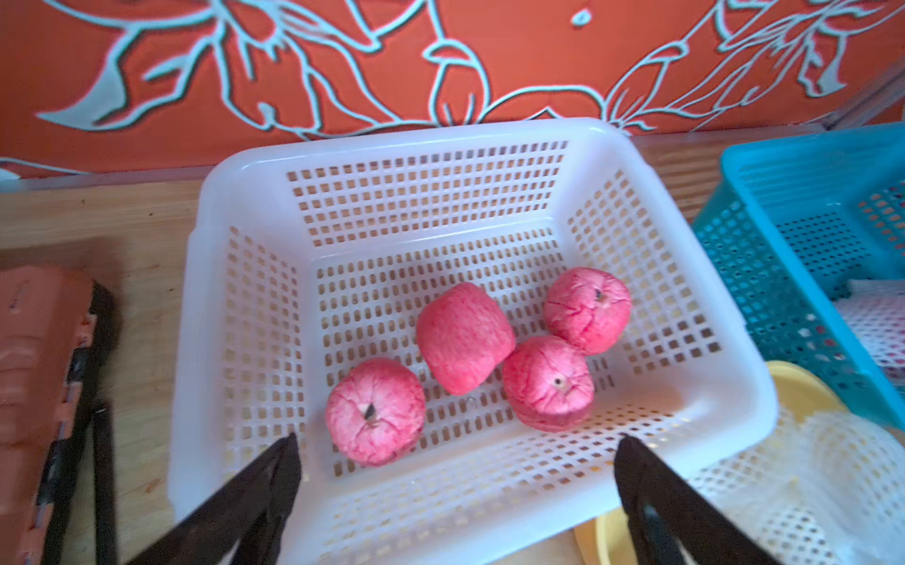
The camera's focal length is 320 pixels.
Looking down the gripper's axis, how far ahead of the tips is the white basket at pixel column 337, row 232?
A) 22.4 cm B) 7.3 cm C) 4.2 cm D) 12.8 cm
A
Straight-line distance, gripper fingertips to the yellow tray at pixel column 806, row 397?
A) 22.7 cm B) 14.9 cm C) 34.6 cm D) 9.7 cm
C
How far left or right should I steer the arm to line up with the white basket at pixel column 337, row 232?
A) right: 11.4 cm B) left: 11.4 cm
B
